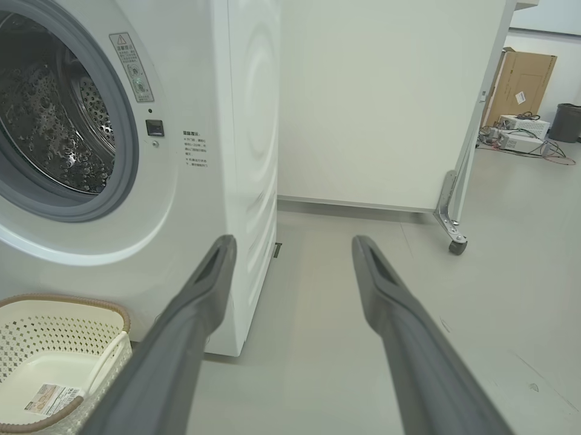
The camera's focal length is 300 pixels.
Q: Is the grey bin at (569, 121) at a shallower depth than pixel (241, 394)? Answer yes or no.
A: no
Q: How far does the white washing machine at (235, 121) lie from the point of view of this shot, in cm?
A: 42.3 centimeters
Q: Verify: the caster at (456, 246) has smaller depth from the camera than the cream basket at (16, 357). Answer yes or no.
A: no
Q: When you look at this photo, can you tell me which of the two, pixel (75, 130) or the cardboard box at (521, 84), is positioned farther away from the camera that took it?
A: the cardboard box at (521, 84)
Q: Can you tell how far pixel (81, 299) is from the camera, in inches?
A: 20.9 inches
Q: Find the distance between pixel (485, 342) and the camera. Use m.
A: 0.679 meters
